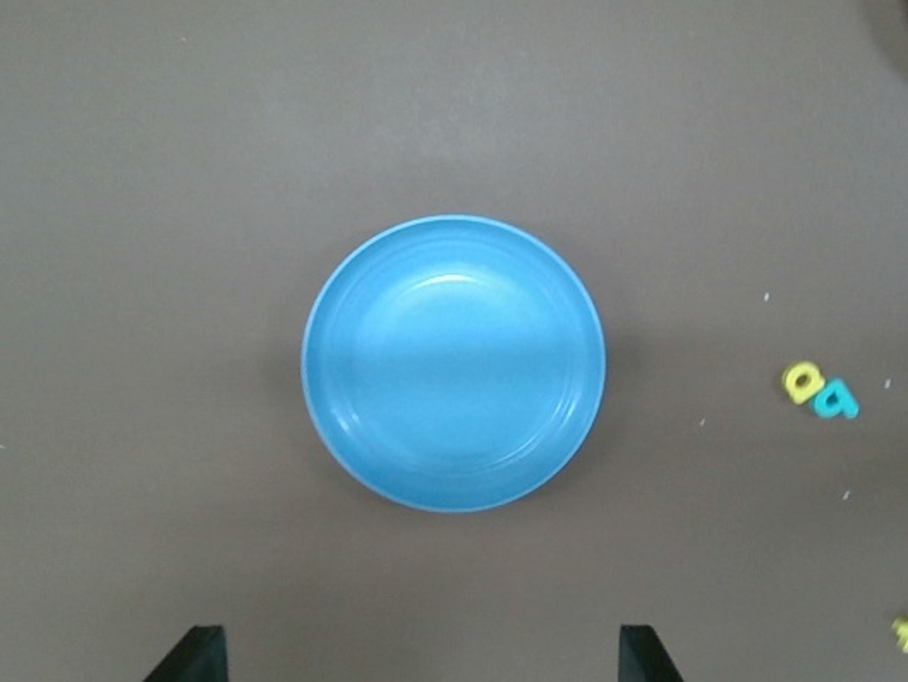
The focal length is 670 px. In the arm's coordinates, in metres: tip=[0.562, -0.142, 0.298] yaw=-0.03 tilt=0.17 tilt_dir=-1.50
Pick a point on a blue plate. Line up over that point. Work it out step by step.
Blue plate: pixel (455, 356)
Going straight down, the gripper lands at: (443, 367)
Error right in the image: about 0.009 m
Error up in the image: about 0.007 m
Image right, in the arm's axes = (cos(yaw), sin(yaw)) = (cos(-0.03), sin(-0.03)) = (1.000, -0.030)
Image up, in the arm's axes = (-sin(yaw), cos(yaw)) = (0.030, 1.000)
Move = error right * image right + error up * image up = 0.009 * (1.000, -0.030) + 0.007 * (0.030, 1.000) = (0.009, 0.007) m
Goal = tip + move = (0.562, -0.142) + (0.009, 0.007) = (0.571, -0.135) m
Length of the move = sqrt(0.009^2 + 0.007^2) = 0.011 m
Already lined up (within 0.02 m)? 0.011 < 0.02, so yes
